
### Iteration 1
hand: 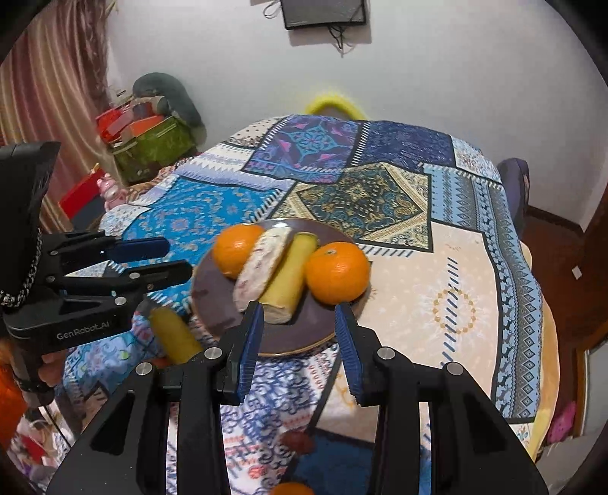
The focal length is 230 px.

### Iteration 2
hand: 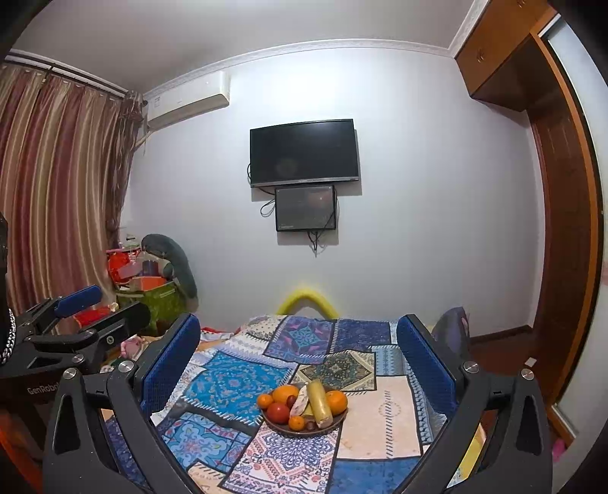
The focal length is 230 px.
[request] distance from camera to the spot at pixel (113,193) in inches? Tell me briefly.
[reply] I'd say 62.5in.
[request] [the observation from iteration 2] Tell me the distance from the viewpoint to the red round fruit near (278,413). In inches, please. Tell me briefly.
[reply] It's 16.0in away.
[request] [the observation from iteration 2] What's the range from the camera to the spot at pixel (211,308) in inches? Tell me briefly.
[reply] The camera is 70.6in from the spot at pixel (211,308).
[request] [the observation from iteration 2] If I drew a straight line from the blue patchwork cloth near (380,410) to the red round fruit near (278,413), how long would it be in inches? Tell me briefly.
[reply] About 9.1in.
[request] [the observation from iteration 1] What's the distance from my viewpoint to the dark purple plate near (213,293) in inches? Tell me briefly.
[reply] Maybe 10.0in.
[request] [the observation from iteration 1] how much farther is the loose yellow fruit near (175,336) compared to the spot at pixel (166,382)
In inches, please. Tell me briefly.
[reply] The loose yellow fruit near (175,336) sits 5.5in further back.
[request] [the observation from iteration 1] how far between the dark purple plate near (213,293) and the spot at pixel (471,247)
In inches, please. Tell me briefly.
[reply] My estimate is 13.4in.
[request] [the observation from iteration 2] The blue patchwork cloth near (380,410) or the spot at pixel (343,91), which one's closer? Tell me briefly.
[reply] It looks like the blue patchwork cloth near (380,410) is nearer.
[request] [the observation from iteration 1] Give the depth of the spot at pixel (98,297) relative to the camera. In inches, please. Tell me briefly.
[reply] Maybe 3.8in.
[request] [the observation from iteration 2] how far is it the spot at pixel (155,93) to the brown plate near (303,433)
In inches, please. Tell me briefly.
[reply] Around 110.6in.
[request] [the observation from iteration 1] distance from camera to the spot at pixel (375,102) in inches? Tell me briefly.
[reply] Close to 39.1in.
